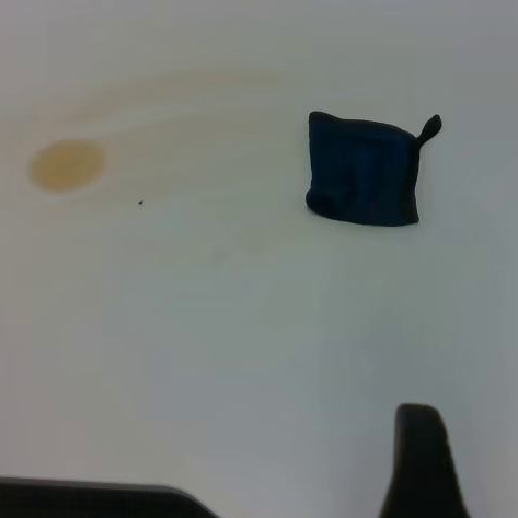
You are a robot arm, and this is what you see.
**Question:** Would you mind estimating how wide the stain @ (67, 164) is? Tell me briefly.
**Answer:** About 0.067 metres across.

